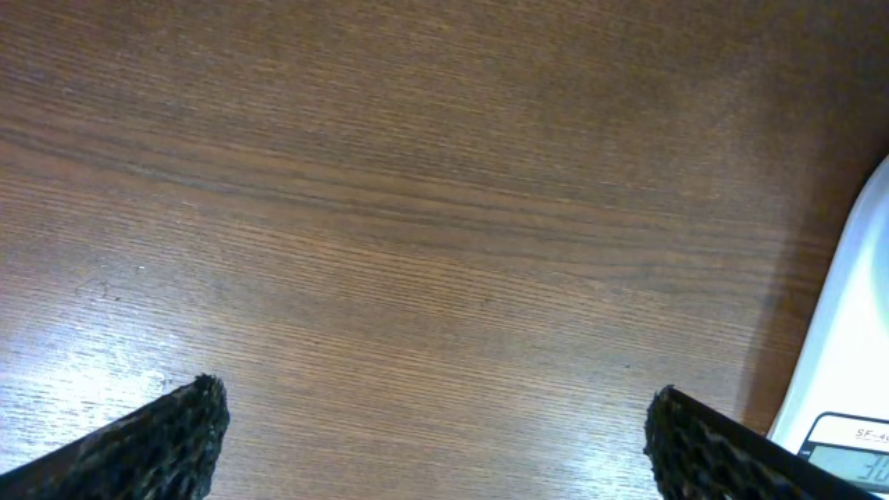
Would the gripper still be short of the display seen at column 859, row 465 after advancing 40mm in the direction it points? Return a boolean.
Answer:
true
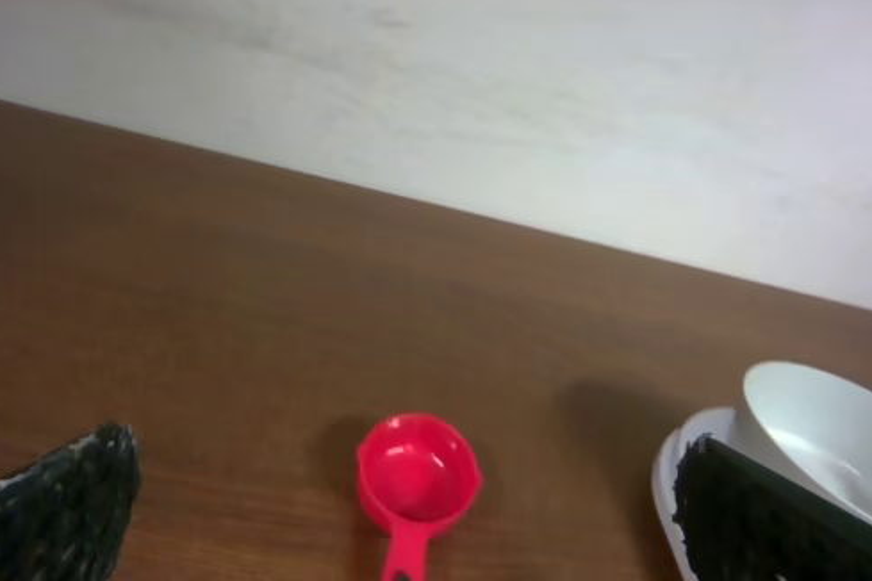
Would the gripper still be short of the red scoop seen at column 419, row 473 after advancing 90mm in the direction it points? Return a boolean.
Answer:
true
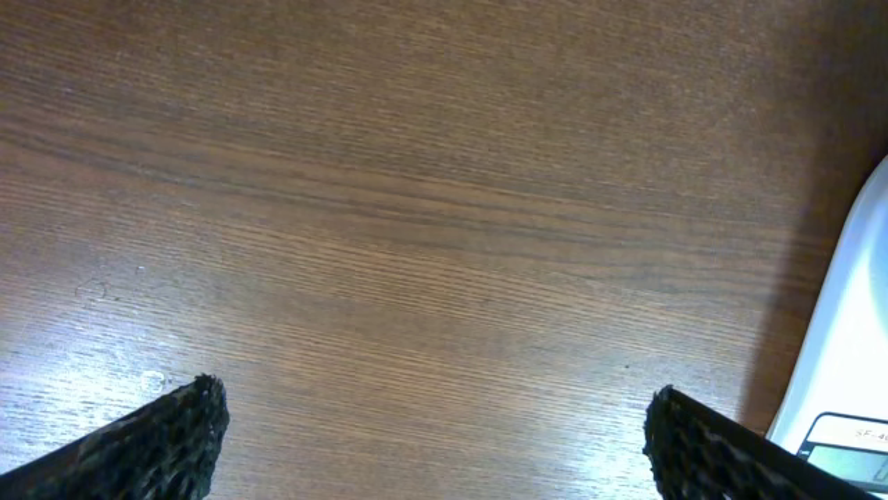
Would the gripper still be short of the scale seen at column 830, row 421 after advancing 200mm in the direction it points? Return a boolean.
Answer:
false
